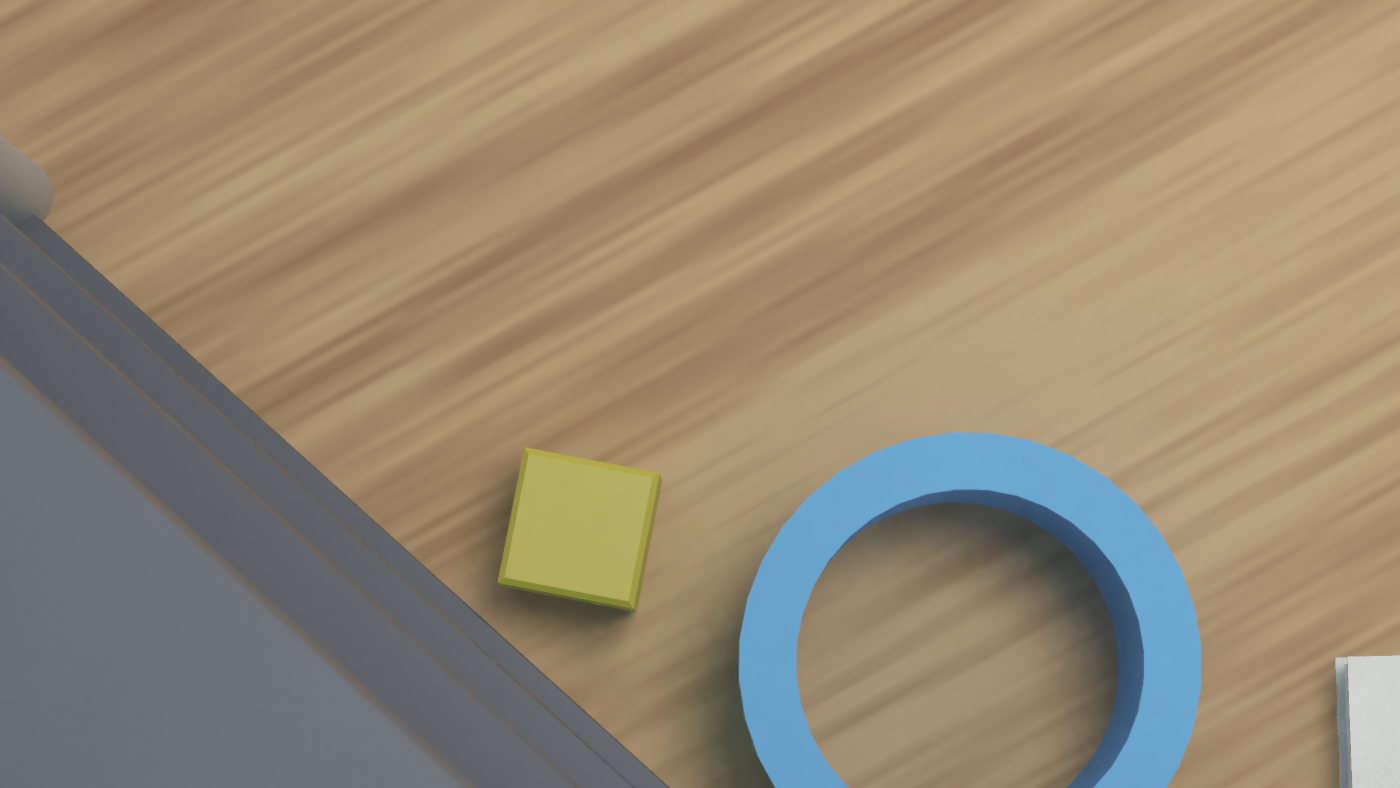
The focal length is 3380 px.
Who's farther from the camera here, the cube located at (580, 529) or the point at (55, 427)?
[A] the point at (55, 427)
[B] the cube located at (580, 529)
Answer: B
How far from the camera would you say the point at (232, 556) is?
[A] 0.477 metres
[B] 0.113 metres
[C] 0.232 metres
[D] 0.981 metres
Answer: A
The point at (468, 675) — depth?
[A] 0.358 metres
[B] 0.625 metres
Answer: B
